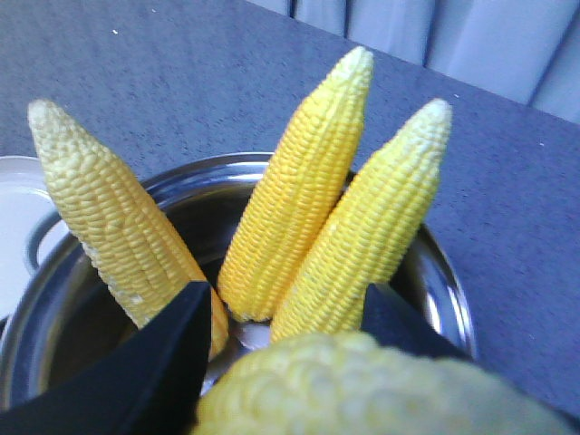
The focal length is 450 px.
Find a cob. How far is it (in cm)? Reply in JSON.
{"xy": [359, 248], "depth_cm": 23.4}
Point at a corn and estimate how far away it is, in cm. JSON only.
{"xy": [141, 258], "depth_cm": 24.2}
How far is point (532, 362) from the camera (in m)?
0.35
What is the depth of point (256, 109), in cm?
53.8
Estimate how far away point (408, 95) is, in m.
0.54
